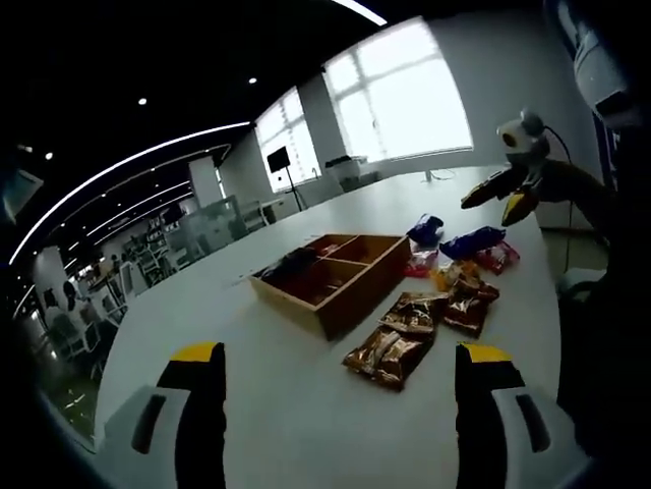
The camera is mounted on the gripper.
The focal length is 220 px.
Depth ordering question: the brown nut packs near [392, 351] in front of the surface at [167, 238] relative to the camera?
yep
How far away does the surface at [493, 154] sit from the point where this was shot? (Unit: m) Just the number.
1.60
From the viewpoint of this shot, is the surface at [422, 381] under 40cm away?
yep
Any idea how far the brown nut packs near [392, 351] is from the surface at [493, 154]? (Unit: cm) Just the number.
237
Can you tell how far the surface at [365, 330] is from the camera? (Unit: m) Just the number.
0.23
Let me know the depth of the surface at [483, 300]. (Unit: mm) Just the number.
184
